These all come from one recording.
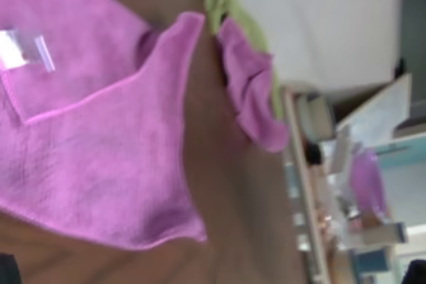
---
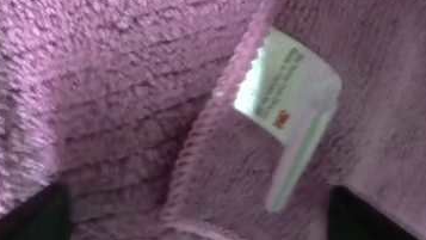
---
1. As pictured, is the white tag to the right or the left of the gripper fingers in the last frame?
right
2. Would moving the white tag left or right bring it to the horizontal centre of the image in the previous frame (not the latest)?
right
